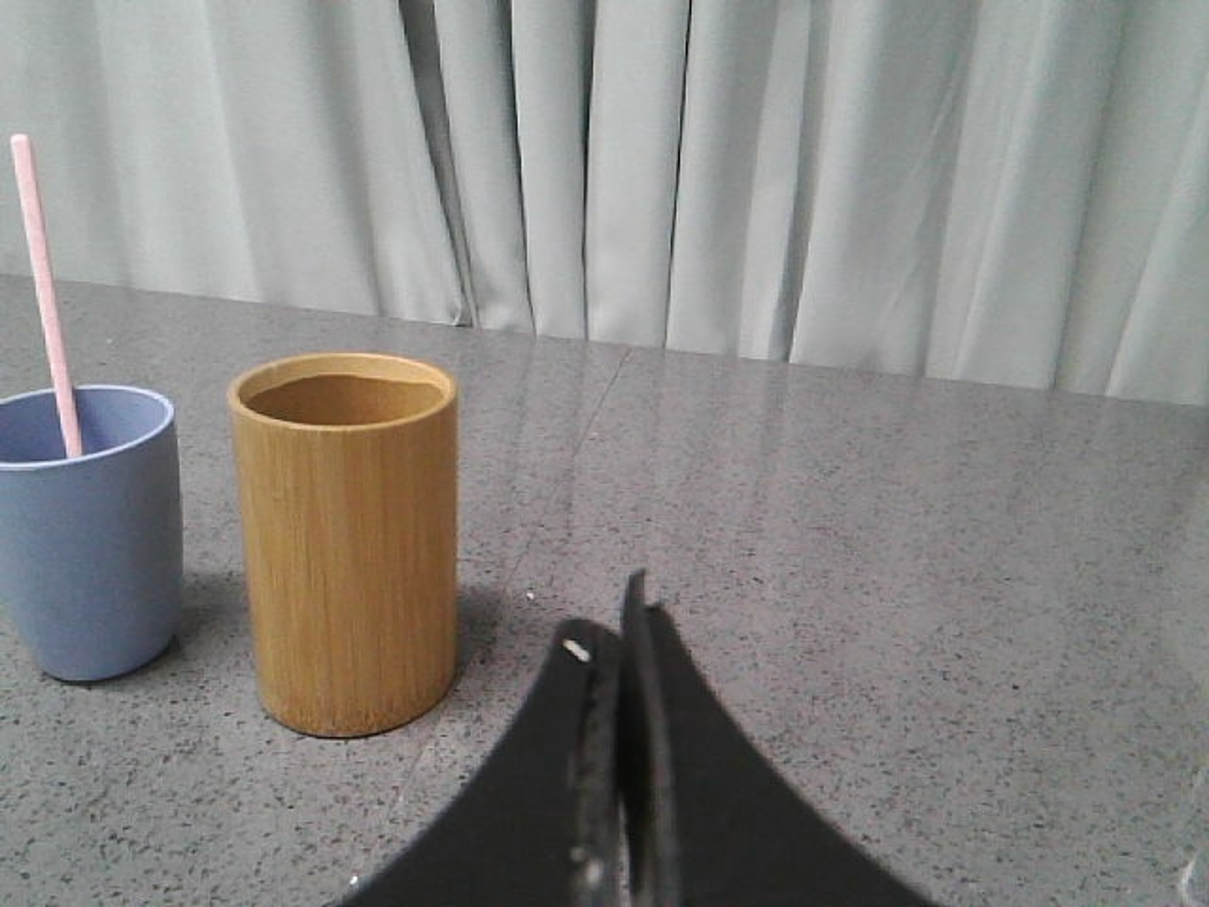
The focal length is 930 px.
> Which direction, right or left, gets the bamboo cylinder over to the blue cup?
Left
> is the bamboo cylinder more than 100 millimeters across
No
